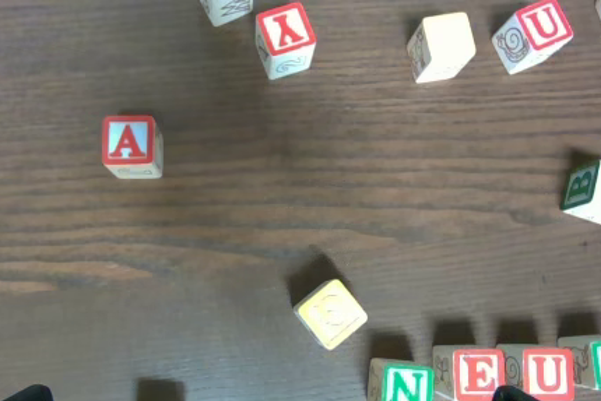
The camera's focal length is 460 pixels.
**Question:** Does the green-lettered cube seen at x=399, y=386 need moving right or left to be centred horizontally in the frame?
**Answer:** left

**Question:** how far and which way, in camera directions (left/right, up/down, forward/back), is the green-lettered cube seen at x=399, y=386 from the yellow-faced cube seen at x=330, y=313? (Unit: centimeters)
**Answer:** right 3.9; down 4.1; back 0.3

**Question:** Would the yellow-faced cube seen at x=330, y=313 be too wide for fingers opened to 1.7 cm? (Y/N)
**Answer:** Y

